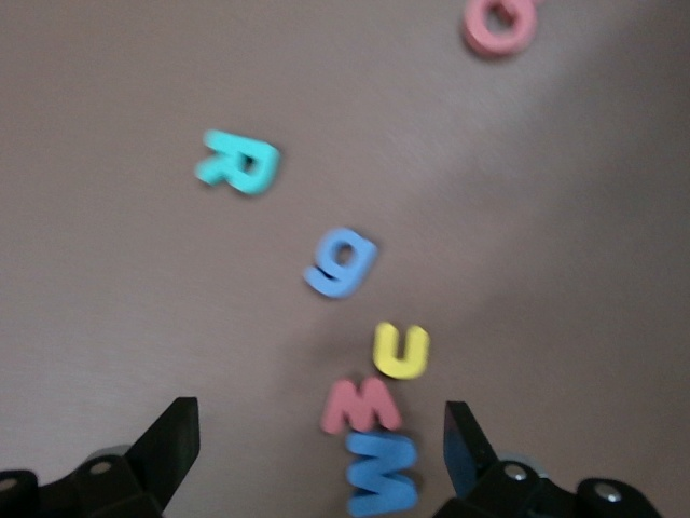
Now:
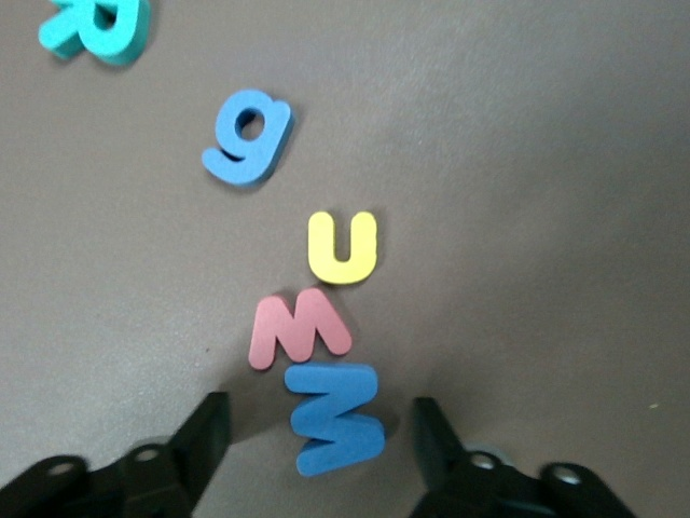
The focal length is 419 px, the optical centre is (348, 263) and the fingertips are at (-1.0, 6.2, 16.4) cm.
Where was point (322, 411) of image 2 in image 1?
[371, 470]
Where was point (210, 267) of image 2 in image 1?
[301, 353]
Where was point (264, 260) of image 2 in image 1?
[342, 352]
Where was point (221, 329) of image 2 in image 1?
[302, 399]
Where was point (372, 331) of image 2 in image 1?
[416, 415]
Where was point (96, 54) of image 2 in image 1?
[237, 188]
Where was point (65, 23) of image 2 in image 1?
[216, 163]
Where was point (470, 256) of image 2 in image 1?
[495, 367]
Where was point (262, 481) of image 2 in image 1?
[314, 514]
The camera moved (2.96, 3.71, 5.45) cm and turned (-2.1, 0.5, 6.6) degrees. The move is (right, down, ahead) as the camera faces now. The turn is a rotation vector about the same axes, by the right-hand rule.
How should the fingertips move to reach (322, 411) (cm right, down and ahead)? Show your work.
Match in image 1: (371, 470)
Lens distortion: small
Corrected for the turn = (371, 470) rotated by (2.1, -0.5, -6.6) degrees = (389, 447)
Parallax in x = 389 - 322 = 67 px
Pixels from centre = 389 - 348 = 41 px
Depth = (focal length * move right - pixels from centre * move ahead) / parallax = (419 * 2.96 - 41 * 5.45) / 67 = (1240.24 - 223.45) / 67 = 1016.79 / 67 = 15.2 cm
Right of the camera = (x - centre x) * depth / focal length = (322 - 348) * 15.2 / 419 = -0.9 cm
Down from the camera = (y - centre y) * depth / focal length = (411 - 263) * 15.2 / 419 = 5.4 cm
From the fingertips = (right, down, depth) - fingertips = (-0.9, 5.4, 15.2) - (-1.0, 6.2, 16.4) = (0.1, -0.8, -1.2) cm
Would closing now pinch that exact spot? yes
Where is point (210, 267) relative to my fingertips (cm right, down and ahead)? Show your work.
Match in image 1: (301, 353)
Lens distortion: small
Corrected for the turn = (301, 353) rotated by (2.1, -0.5, -6.6) degrees = (307, 342)
Parallax in x = 307 - 210 = 97 px
Pixels from centre = 307 - 348 = -41 px
Depth = (focal length * move right - pixels from centre * move ahead) / parallax = (419 * 2.96 - (-41) * 5.45) / 97 = (1240.24 - (-223.45)) / 97 = 1463.69 / 97 = 15.1 cm
Right of the camera = (x - centre x) * depth / focal length = (210 - 348) * 15.1 / 419 = -5.0 cm
Down from the camera = (y - centre y) * depth / focal length = (267 - 263) * 15.1 / 419 = 0.1 cm
From the fingertips = (right, down, depth) - fingertips = (-5.0, 0.1, 15.1) - (-1.0, 6.2, 16.4) = (-4.0, -6.1, -1.3) cm
Would closing now pinch that exact spot? no
